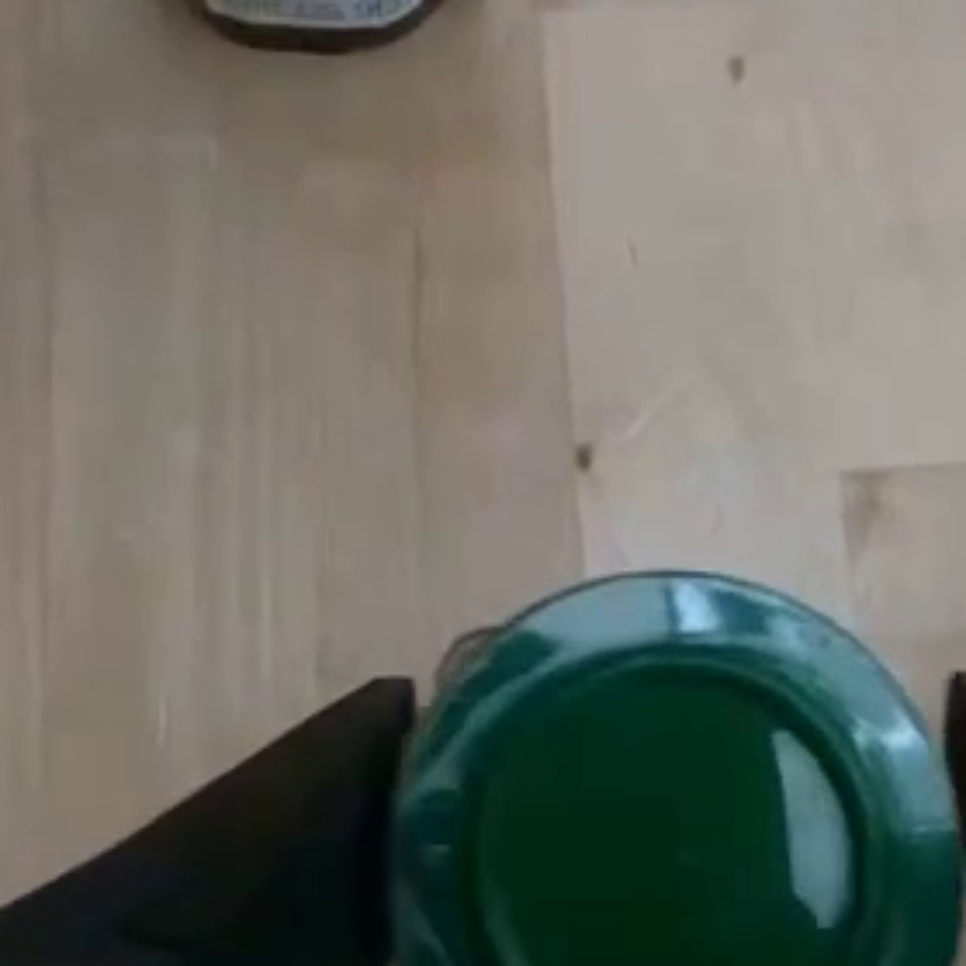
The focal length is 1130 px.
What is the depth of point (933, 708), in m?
0.193
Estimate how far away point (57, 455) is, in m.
0.198
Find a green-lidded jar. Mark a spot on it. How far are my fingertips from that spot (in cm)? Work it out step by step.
Where the fingertips would meet: pixel (688, 721), depth ≈ 10.9 cm
Green-lidded jar: pixel (680, 839), depth ≈ 8.3 cm
Forward = object depth - fingertip depth = 8.3 - 10.9 = -2.6 cm
Right of the fingertips ≈ -0.3 cm
Down from the fingertips ≈ 0.4 cm
Straight-line distance = sqrt(forward^2 + right^2 + down^2) = sqrt((-2.6)^2 + (-0.3)^2 + 0.4^2) = 2.6 cm
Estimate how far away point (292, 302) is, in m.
0.206
